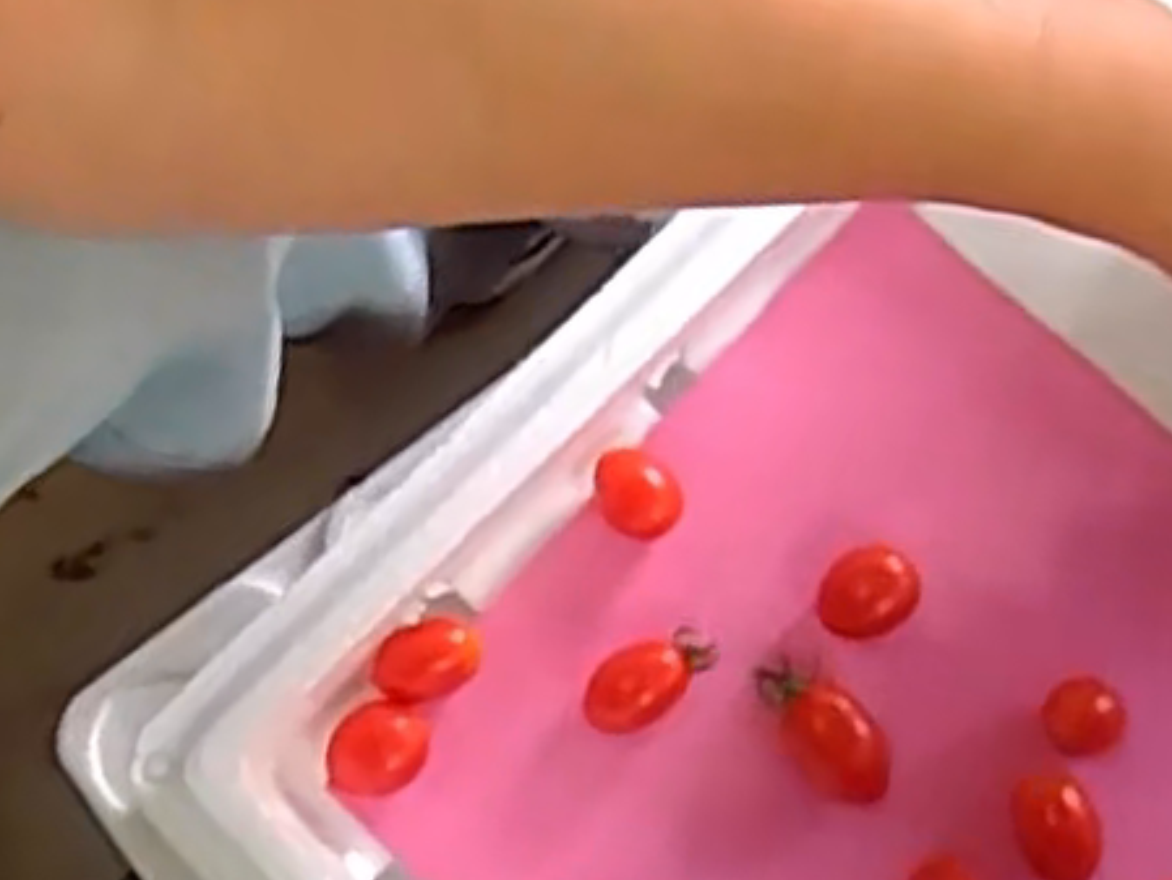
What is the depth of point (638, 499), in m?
0.46
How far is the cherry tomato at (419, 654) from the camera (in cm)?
46.3
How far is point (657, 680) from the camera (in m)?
0.46
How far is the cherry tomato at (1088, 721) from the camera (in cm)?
45.7
